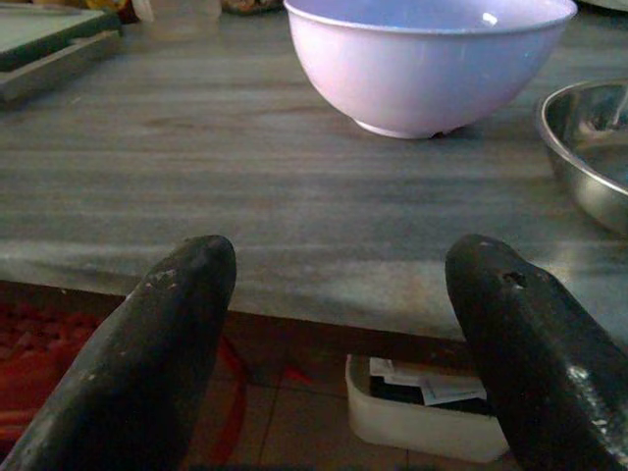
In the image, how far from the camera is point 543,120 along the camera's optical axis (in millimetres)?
177

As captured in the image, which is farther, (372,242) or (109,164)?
(109,164)

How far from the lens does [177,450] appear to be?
0.07 meters

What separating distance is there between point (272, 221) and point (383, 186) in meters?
0.05

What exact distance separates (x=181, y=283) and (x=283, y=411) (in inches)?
33.03

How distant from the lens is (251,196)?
177mm

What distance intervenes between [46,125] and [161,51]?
150 mm

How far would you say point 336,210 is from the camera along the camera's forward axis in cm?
16.9

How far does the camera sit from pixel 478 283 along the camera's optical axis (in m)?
0.08

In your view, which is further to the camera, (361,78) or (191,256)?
(361,78)

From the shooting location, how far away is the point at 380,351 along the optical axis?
13.4 centimetres

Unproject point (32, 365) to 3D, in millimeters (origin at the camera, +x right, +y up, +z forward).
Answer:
(-282, -128, 385)

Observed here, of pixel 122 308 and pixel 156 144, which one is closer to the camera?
pixel 122 308

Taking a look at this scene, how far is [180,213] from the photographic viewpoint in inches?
6.63

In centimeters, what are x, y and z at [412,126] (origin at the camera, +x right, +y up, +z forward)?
(4.4, 5.3, 19.3)

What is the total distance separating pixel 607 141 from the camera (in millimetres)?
195

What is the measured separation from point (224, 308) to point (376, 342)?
0.201 feet

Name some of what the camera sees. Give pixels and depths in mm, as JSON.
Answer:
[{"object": "lilac bowl", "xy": [422, 59], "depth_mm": 159}]
